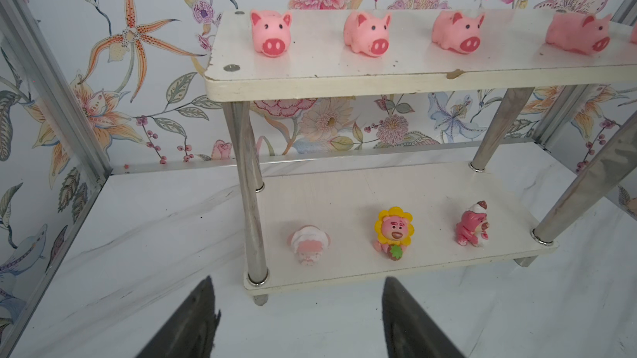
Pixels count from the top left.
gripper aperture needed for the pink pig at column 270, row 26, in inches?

Approximately 1.2 inches

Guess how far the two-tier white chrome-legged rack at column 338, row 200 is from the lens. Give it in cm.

Approximately 47.0 centimetres

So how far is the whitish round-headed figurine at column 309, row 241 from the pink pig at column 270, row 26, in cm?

Approximately 25.5 centimetres

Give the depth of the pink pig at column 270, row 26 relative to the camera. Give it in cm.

Approximately 19.9 centimetres

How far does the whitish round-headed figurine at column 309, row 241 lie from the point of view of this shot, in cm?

Approximately 34.8 centimetres

